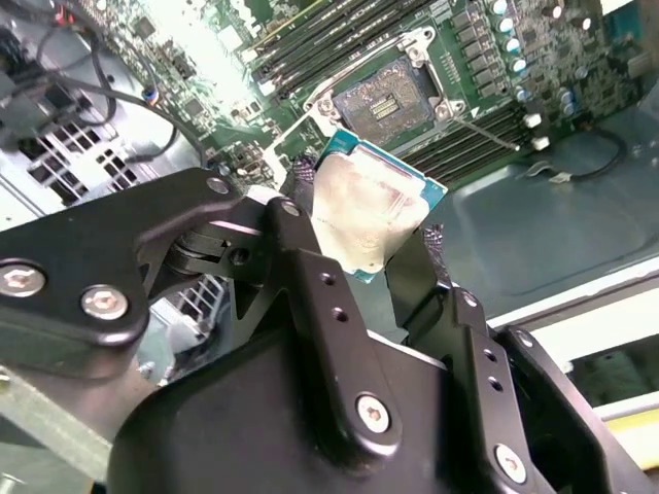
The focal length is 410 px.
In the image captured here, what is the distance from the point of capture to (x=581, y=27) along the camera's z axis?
0.856 feet

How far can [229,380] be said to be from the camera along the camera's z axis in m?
0.063

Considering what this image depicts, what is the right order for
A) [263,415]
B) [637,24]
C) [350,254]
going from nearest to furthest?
1. [263,415]
2. [350,254]
3. [637,24]

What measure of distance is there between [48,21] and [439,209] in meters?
0.303

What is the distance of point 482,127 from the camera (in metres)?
0.303

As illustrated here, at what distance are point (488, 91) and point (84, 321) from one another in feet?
0.971

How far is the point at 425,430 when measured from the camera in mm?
74

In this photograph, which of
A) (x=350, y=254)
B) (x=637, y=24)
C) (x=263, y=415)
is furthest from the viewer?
(x=637, y=24)

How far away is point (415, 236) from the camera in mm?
148

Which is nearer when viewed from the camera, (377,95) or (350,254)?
(350,254)

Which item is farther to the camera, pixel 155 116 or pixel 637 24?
pixel 155 116

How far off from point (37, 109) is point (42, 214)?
70mm

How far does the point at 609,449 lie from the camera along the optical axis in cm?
8.4

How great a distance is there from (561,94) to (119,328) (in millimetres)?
320

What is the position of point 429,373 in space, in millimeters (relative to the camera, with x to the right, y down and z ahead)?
(22, 28, 88)

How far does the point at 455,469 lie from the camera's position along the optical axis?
0.229ft

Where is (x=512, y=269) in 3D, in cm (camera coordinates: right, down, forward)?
(11.2, 1.5, 24.7)

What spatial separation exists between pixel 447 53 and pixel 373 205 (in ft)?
0.618

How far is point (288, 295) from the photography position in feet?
0.280

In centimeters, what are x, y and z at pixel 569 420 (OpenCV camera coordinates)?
(5.4, 3.9, 9.0)

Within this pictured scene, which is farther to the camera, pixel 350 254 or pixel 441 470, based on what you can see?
pixel 350 254

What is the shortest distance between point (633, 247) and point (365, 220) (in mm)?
165

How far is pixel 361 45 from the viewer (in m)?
0.271
